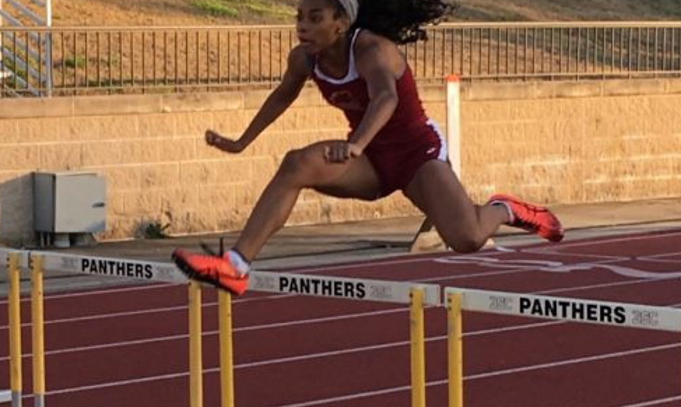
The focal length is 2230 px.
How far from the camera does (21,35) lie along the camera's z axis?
21.1 meters

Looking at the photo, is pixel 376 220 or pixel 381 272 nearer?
pixel 381 272

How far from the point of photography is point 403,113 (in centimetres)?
945

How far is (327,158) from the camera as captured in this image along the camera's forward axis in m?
9.02

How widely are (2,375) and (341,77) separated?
453 centimetres

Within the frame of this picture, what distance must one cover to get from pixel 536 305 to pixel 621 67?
56.4ft

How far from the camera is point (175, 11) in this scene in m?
34.4

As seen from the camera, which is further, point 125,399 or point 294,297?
point 294,297

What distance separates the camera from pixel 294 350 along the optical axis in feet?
45.8

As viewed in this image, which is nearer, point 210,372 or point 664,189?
point 210,372

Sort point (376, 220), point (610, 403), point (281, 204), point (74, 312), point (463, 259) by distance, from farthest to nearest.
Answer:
point (376, 220) > point (463, 259) > point (74, 312) > point (610, 403) > point (281, 204)

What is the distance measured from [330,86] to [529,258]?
10.3 meters

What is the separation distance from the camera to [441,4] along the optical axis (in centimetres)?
995

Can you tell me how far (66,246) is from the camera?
802 inches

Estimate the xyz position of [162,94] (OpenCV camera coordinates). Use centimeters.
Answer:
(-170, -104, 2132)

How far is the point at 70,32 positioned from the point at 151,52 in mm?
865

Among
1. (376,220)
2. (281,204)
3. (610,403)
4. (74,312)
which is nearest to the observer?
(281,204)

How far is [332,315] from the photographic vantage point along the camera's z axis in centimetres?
1551

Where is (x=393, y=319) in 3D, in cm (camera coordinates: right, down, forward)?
(37, 80, 1533)

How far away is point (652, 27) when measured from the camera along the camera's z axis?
25308 mm

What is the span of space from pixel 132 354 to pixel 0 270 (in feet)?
16.8

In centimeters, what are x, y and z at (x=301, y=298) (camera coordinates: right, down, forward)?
(-29, 70, 1647)

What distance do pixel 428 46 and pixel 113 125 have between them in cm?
462
